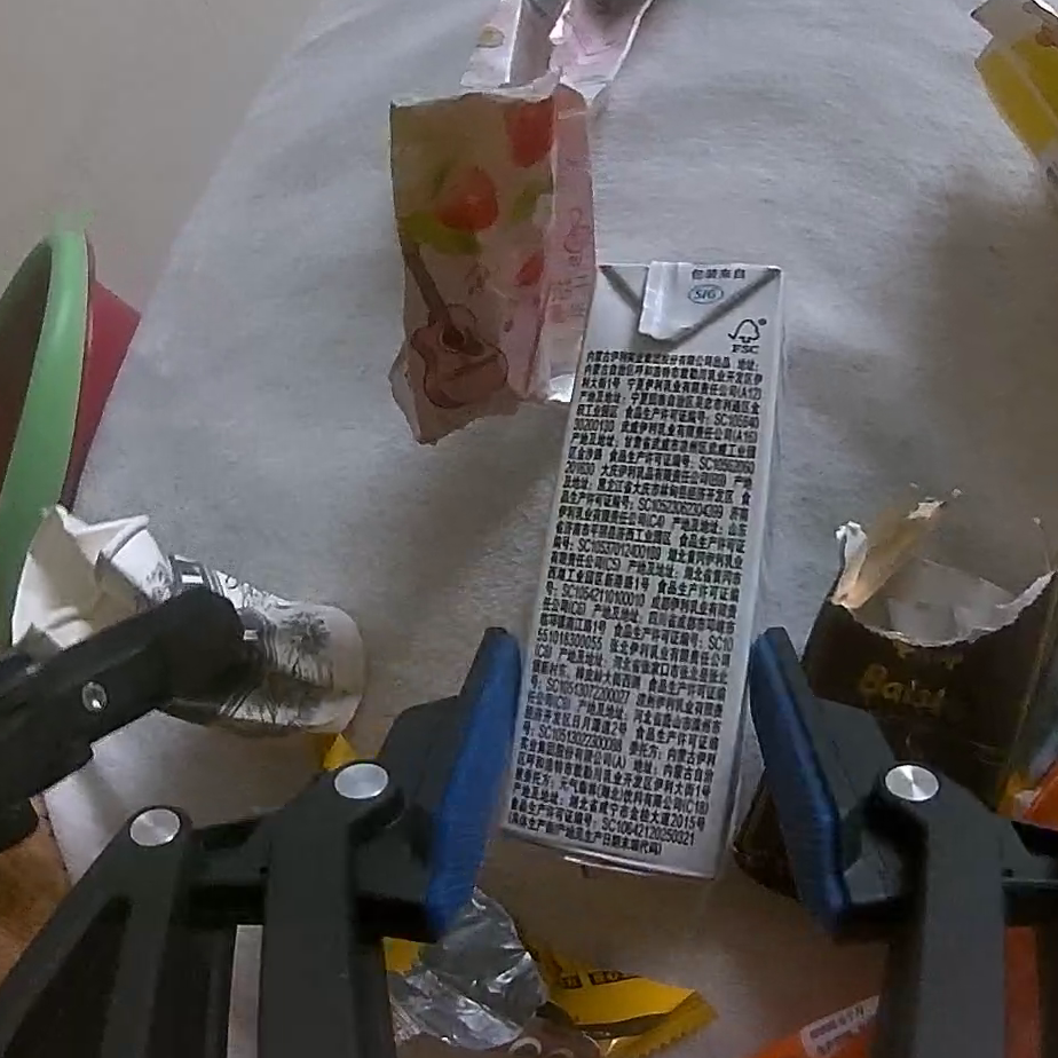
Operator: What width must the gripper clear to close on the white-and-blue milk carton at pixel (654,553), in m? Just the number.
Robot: 0.037
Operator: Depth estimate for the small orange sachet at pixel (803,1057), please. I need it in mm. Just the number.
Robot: 104
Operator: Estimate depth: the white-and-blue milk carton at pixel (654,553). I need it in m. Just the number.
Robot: 0.115
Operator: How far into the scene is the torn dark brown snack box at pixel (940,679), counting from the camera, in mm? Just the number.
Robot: 122
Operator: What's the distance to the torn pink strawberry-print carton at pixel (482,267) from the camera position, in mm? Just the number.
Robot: 131
